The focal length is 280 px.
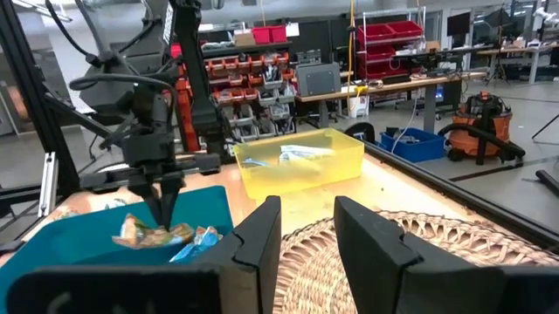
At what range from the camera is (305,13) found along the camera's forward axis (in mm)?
4276

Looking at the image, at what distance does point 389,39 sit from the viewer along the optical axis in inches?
167.02

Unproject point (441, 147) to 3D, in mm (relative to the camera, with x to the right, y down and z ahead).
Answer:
(1603, -103, 2796)

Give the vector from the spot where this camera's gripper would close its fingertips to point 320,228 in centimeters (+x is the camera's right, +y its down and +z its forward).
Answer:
(4.7, 8.2, 29.7)

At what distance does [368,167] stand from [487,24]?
16.064 feet

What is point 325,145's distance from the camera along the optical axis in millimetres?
697

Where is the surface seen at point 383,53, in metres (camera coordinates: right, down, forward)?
(1.539, -1.551, 4.181)

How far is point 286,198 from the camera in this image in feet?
1.75

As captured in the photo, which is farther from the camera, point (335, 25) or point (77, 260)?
point (335, 25)

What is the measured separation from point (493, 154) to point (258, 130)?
222.6 cm

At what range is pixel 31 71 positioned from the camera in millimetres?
615

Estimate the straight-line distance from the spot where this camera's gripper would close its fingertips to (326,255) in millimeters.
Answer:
273

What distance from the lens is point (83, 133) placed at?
69.6 centimetres

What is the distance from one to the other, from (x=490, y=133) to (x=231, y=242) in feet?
10.30

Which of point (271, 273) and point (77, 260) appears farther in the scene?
point (77, 260)

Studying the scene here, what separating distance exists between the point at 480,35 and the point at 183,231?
5198 mm

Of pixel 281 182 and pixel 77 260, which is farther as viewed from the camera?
pixel 281 182

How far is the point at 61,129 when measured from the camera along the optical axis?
0.68m

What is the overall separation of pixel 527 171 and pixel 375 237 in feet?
10.19

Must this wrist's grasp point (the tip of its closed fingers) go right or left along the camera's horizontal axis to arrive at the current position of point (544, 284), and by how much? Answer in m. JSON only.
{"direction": "right", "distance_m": 0.023}

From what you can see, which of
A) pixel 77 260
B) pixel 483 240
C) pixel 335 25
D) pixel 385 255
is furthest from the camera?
pixel 335 25

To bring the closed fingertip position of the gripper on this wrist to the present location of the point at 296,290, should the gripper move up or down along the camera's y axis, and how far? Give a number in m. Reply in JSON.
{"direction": "down", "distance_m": 0.126}

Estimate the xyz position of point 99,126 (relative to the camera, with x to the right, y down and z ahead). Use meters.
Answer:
(-0.435, -0.075, 0.677)

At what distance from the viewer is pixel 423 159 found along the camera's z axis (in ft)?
9.22

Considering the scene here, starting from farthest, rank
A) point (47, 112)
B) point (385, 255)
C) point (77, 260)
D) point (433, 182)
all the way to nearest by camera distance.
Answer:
point (47, 112) > point (433, 182) > point (77, 260) > point (385, 255)

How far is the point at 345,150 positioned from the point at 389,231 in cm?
48.8

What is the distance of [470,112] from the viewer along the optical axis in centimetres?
264.0
